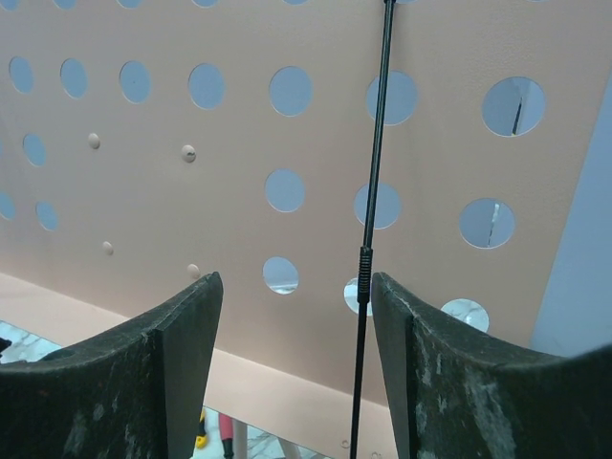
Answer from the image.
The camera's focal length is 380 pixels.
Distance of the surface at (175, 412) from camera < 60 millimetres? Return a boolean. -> false
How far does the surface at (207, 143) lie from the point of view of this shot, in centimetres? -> 18.3 centimetres
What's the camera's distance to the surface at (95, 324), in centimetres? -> 23.5 centimetres
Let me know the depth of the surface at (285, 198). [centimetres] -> 17.7 centimetres
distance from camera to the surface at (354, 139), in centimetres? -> 15.8 centimetres
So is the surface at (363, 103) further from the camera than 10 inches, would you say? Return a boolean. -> false
